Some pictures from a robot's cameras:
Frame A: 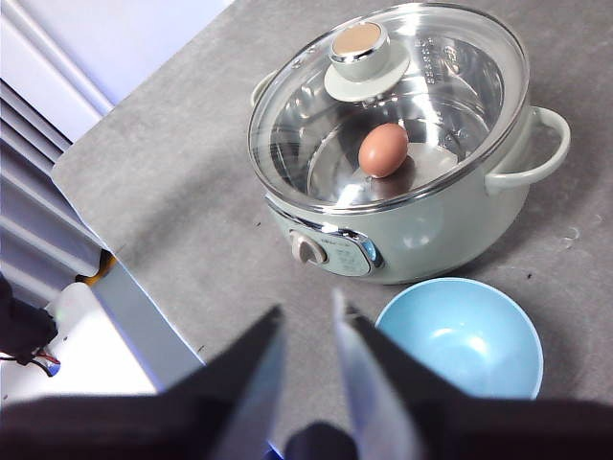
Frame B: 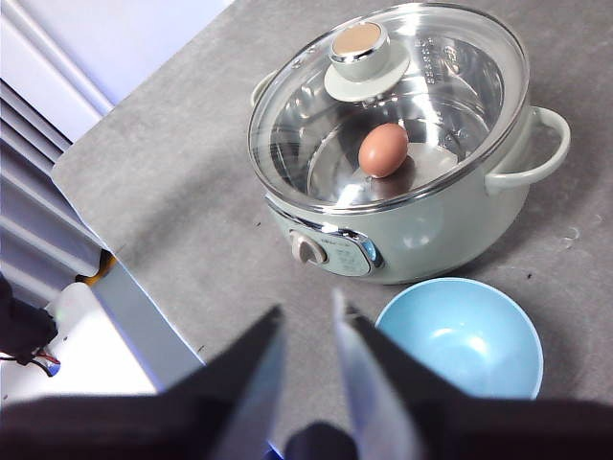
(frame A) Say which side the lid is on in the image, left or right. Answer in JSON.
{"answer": "right"}
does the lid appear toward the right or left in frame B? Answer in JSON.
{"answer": "right"}
